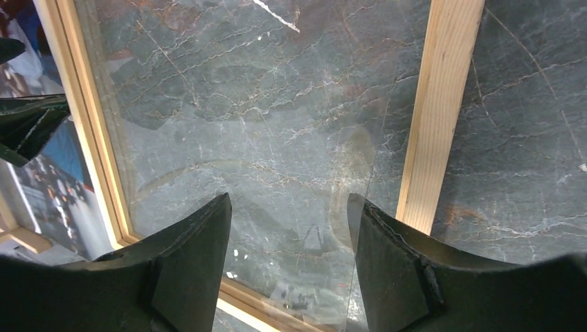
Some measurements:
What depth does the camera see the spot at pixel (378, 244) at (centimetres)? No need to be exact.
about 10cm
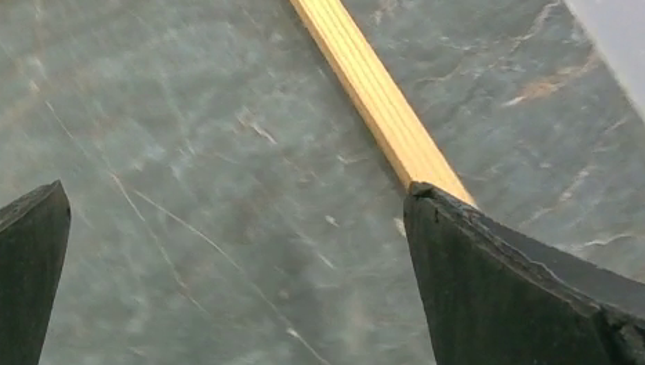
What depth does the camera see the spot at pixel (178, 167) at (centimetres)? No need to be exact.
about 27cm
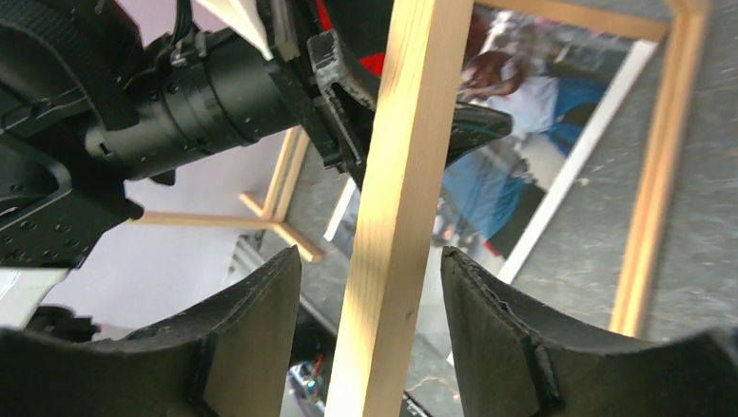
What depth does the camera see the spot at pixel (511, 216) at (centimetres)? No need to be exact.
about 46cm
